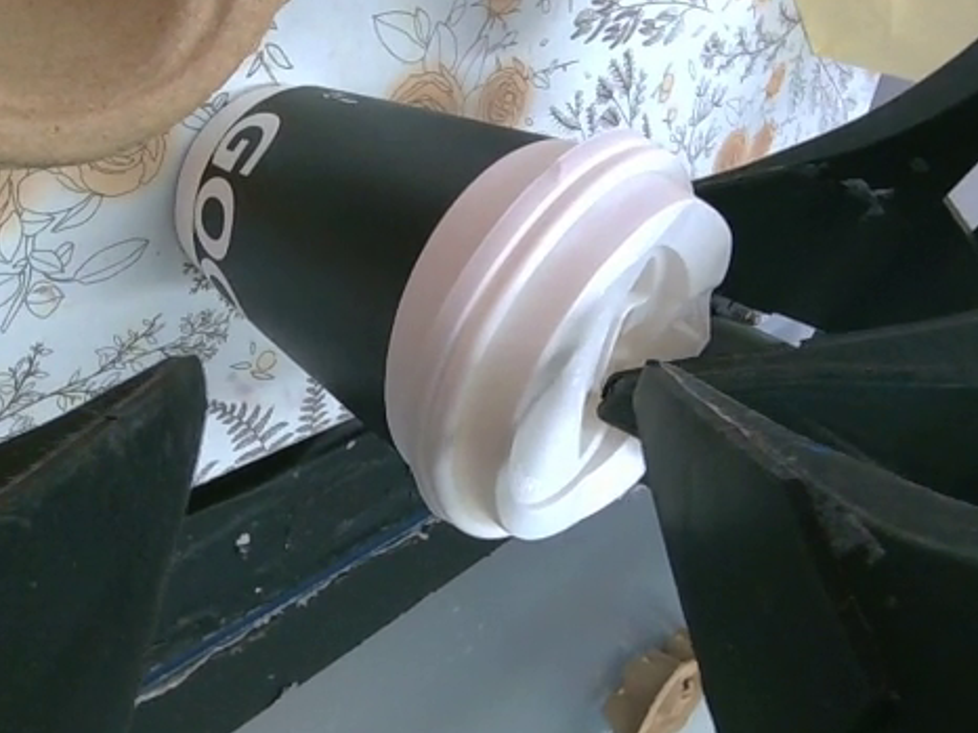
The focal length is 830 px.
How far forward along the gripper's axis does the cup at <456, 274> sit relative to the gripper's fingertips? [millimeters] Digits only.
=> 11
